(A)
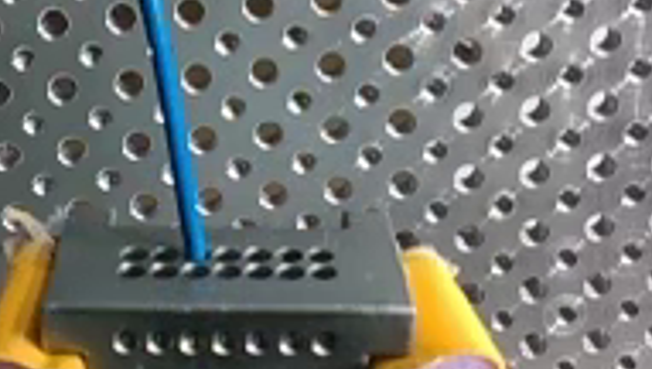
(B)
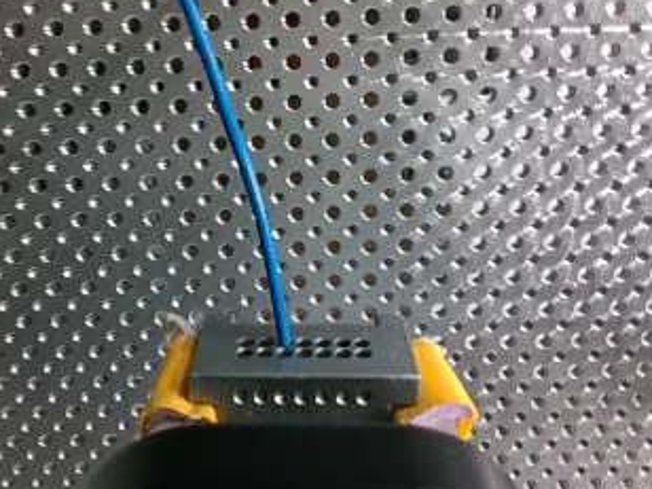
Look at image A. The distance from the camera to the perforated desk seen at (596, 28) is 0.297 metres.
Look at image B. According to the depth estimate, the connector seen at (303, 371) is 0.114 metres from the camera.
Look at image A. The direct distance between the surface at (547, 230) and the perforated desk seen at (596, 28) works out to 0.063 metres.
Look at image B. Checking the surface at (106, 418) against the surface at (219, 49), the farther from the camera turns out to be the surface at (106, 418).
